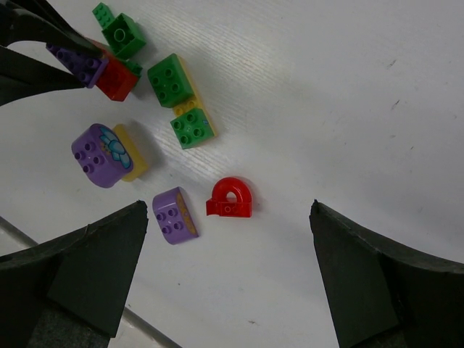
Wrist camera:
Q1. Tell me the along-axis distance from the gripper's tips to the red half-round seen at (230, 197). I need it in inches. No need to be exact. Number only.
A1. 4

